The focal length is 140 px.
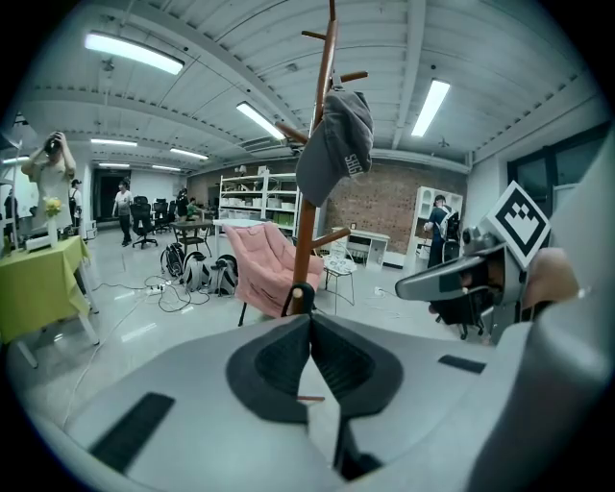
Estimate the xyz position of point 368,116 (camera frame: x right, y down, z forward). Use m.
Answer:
(0.108, -0.235, 0.199)

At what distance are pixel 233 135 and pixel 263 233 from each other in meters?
3.256

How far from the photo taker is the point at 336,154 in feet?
0.700

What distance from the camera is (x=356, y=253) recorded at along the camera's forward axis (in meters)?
3.170

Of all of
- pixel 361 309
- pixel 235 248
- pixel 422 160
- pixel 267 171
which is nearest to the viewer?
pixel 235 248

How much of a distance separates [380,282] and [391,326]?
3.432 ft

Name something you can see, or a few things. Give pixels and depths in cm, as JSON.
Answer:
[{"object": "cap", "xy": [333, 144], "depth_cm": 20.4}, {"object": "umbrella", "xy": [303, 295], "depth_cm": 29.0}]

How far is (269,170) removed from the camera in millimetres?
3398

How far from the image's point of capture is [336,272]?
131.4cm

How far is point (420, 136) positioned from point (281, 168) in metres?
3.327

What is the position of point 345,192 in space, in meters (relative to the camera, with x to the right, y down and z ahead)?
(0.856, -1.253, 3.208)

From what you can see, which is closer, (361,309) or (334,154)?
(334,154)

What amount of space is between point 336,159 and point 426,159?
353.8 centimetres

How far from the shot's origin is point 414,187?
8.671 ft

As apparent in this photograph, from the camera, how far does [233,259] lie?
1.586 metres

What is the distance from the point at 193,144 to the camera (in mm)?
2887

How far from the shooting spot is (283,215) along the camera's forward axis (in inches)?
137.65

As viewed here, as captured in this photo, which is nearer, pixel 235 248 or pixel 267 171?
pixel 235 248
